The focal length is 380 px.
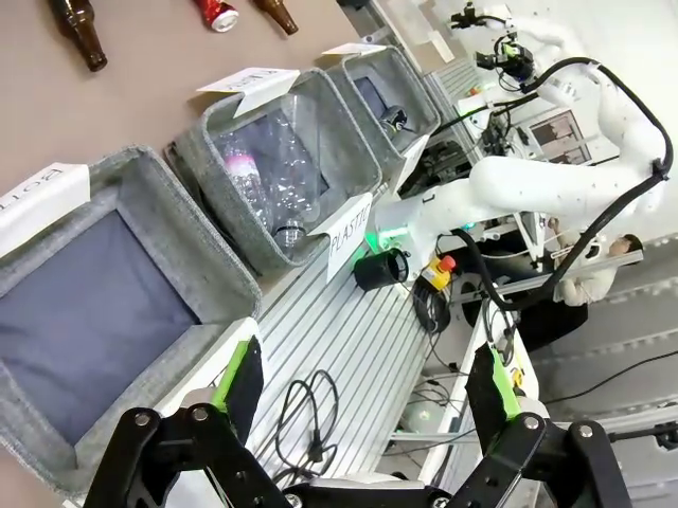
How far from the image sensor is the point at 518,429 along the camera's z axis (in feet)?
0.300

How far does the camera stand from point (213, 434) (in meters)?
0.094

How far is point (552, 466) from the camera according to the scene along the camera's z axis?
0.088 m

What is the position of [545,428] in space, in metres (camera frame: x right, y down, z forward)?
(0.062, 0.048, 0.092)

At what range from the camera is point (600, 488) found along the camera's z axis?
0.066 metres

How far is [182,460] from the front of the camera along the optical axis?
93mm

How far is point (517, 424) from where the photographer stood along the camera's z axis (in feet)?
0.305

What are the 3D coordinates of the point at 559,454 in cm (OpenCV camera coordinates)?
(6.5, 5.5, 8.6)

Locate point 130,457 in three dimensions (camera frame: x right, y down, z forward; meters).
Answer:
(-0.052, 0.051, 0.082)

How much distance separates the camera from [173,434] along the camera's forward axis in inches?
3.68

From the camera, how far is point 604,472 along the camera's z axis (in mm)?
70

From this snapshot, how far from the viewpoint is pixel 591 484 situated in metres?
0.070
